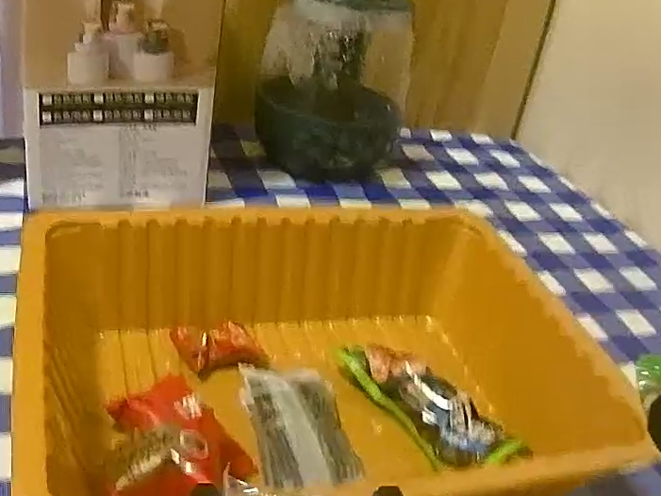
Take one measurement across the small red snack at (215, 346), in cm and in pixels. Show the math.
Actual span: about 4.1 cm
Endpoints: (179, 353), (255, 340)
Span in the image = sqrt((255 - 179)^2 + (353 - 340)^2) = 77 px
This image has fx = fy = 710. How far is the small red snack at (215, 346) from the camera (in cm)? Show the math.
Depth = focal length * actual span / span in the image = 710 * 4.1 / 77 = 37.8 cm
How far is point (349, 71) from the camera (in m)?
0.524
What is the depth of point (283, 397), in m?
0.334
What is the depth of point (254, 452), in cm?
33.3
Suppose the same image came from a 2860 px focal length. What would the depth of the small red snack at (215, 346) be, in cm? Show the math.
Depth = focal length * actual span / span in the image = 2860 * 4.1 / 77 = 152.3 cm
